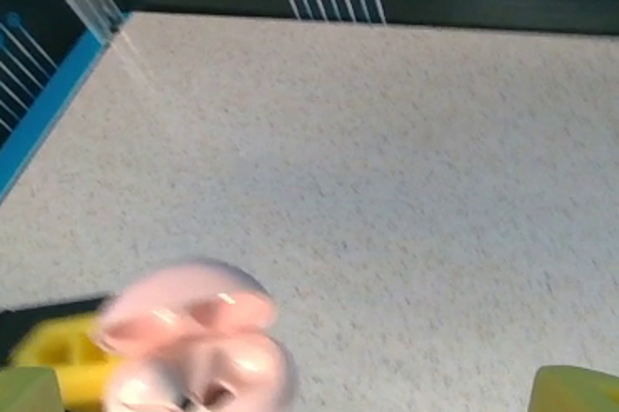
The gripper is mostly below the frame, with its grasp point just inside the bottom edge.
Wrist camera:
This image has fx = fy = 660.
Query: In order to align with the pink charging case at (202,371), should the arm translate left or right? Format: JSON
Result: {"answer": "left"}
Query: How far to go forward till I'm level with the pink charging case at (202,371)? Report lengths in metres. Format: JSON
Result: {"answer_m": 0.06}
